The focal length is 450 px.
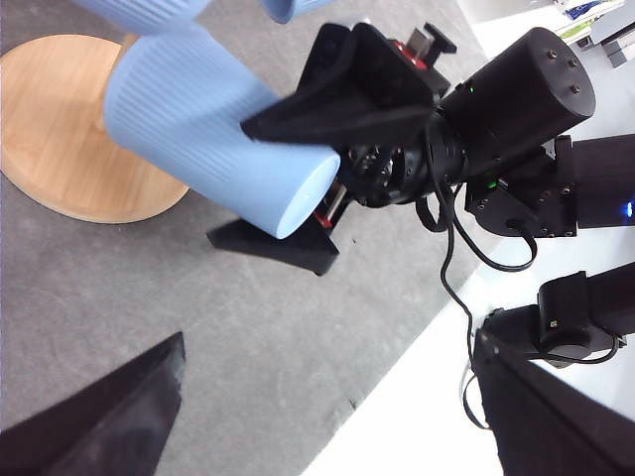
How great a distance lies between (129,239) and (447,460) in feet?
1.222

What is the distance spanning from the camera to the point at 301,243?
0.236 meters

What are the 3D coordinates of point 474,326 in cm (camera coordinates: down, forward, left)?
(11.0, 55.6, -17.8)

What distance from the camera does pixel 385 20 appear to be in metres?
0.644

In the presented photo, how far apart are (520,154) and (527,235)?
0.073 meters

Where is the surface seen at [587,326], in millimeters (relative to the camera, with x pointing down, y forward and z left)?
(89, 449, -255)

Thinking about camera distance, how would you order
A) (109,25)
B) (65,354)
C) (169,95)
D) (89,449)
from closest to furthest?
(89,449)
(169,95)
(65,354)
(109,25)

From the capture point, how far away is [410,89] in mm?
208

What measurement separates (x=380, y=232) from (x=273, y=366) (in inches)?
7.88

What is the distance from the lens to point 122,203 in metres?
0.329

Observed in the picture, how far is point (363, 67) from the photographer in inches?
8.37

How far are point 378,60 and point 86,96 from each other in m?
0.240

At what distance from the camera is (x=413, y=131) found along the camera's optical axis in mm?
221

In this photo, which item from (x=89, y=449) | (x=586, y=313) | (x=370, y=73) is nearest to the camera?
(x=89, y=449)

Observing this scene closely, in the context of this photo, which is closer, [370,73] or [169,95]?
[169,95]

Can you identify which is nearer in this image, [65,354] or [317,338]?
[65,354]

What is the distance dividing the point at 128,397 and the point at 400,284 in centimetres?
42.3

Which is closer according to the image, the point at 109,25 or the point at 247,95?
the point at 247,95

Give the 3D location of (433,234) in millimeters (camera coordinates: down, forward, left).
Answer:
(-3, 562, -128)

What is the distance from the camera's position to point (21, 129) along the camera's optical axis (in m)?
0.303

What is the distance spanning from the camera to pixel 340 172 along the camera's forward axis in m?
0.246

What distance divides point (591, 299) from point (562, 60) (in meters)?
0.300

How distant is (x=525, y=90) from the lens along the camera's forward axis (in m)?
0.238
